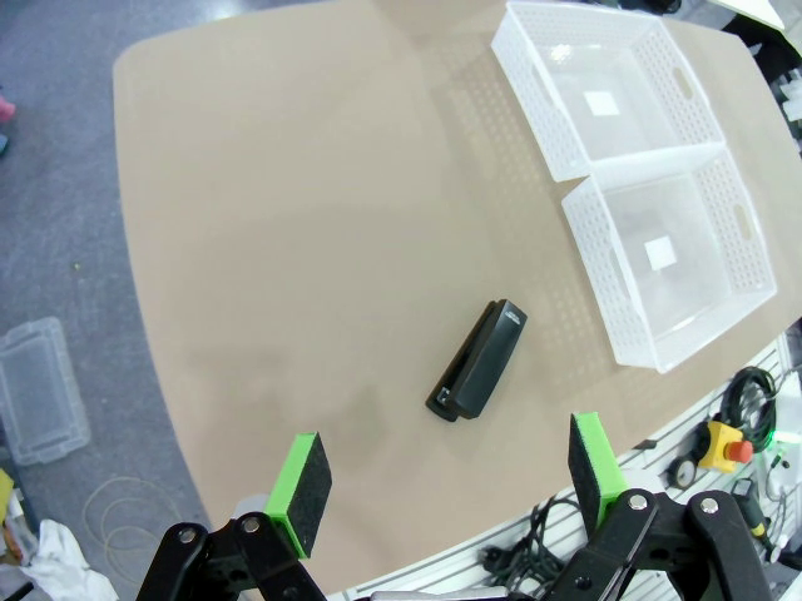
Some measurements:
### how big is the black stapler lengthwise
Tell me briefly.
Probably 11.8 centimeters.

